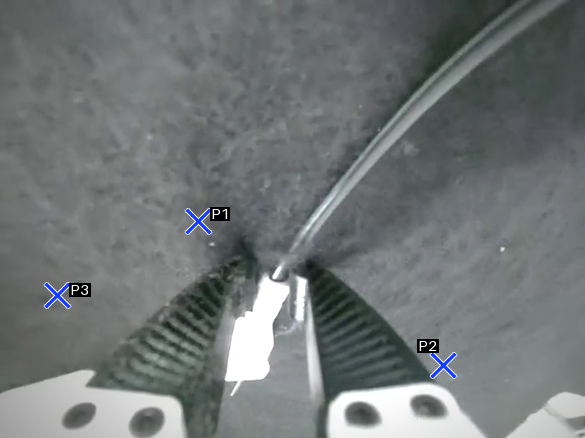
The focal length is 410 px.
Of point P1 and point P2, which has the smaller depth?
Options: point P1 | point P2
point P1
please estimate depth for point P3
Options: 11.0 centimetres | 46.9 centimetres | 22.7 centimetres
11.0 centimetres
